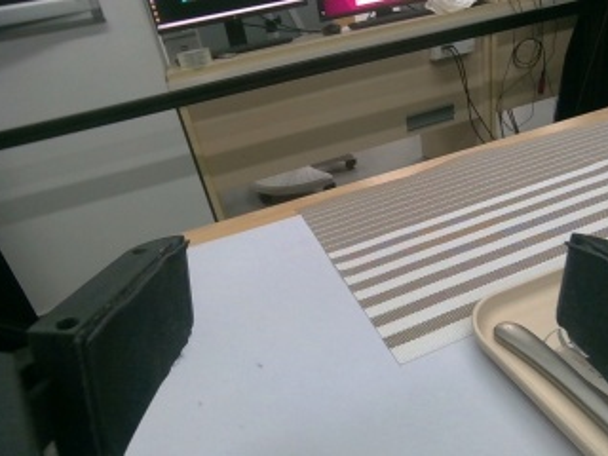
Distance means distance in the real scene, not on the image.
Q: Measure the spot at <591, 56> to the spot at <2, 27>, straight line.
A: about 1.73 metres
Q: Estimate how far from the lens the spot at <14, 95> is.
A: about 1.20 metres
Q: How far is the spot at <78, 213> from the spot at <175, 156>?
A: about 0.36 metres
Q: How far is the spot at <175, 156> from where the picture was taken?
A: about 1.38 metres
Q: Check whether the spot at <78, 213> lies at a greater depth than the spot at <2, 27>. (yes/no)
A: yes
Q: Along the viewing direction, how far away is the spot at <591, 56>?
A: about 1.26 metres
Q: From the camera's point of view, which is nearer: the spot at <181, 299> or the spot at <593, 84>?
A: the spot at <181, 299>
